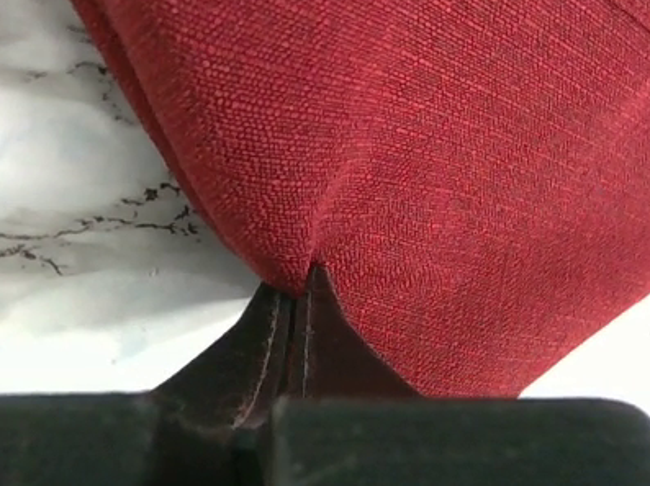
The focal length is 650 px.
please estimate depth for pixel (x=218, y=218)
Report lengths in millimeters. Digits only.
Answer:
117
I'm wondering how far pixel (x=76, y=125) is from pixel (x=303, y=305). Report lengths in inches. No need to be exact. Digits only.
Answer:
2
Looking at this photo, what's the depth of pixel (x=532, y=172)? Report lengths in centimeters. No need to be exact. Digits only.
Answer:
16
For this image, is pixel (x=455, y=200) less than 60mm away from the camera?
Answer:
no
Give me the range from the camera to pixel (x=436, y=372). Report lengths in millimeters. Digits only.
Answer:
188
